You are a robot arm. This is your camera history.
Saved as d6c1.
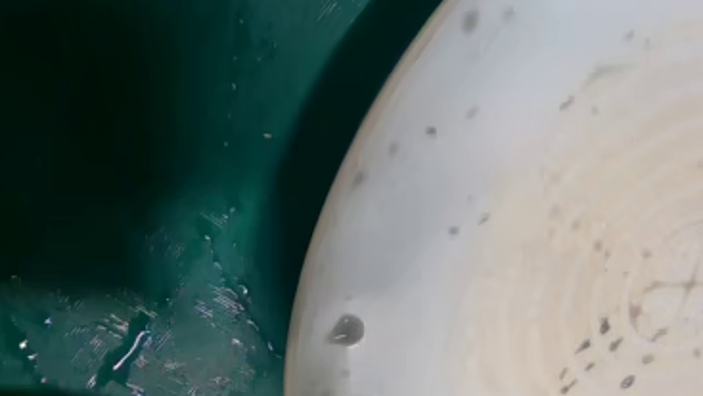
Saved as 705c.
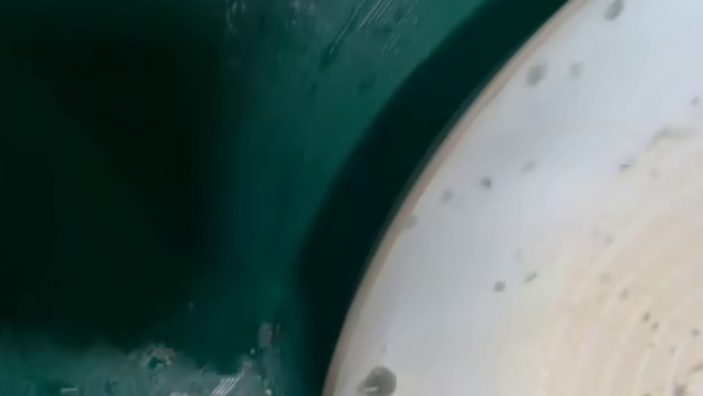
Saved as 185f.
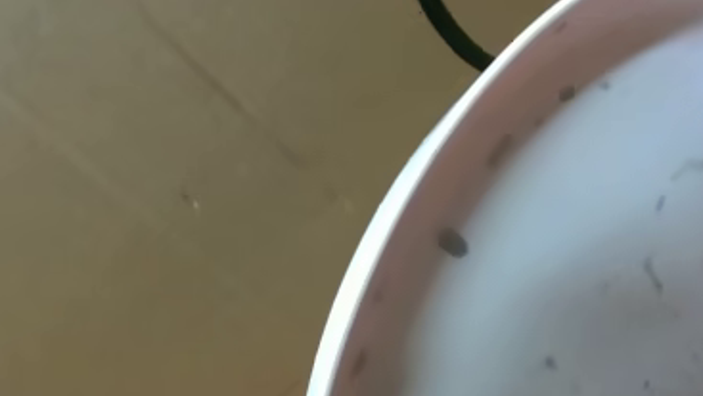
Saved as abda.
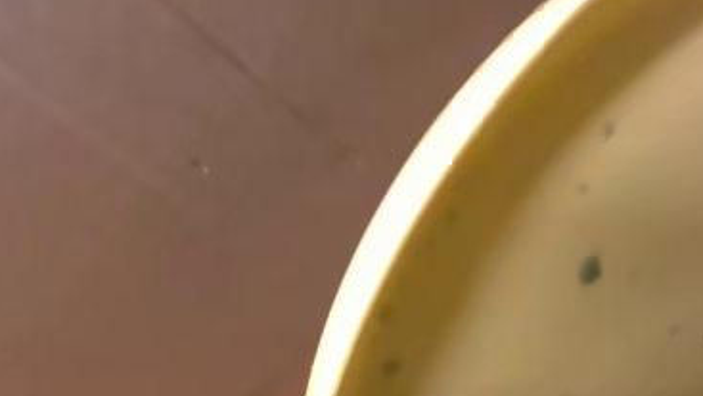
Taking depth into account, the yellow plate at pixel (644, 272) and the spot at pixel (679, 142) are 25 mm apart.
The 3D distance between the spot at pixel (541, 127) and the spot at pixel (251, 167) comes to 504 mm.
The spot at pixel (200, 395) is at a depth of 707 mm.
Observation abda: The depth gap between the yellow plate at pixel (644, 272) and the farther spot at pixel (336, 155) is 475 mm.
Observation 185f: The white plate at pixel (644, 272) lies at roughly 131 mm from the camera.
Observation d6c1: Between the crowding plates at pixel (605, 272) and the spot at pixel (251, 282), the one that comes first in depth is the spot at pixel (251, 282).
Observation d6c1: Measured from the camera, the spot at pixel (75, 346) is 104 mm away.
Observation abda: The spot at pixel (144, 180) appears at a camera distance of 578 mm.
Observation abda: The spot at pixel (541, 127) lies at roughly 100 mm from the camera.
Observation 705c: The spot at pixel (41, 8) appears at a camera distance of 83 mm.
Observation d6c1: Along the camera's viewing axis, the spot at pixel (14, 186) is 92 mm out.
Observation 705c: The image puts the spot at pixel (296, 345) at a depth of 108 mm.
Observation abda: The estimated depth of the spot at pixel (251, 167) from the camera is 588 mm.
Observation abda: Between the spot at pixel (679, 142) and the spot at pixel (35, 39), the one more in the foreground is the spot at pixel (679, 142).
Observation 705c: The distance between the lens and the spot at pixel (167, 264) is 98 mm.
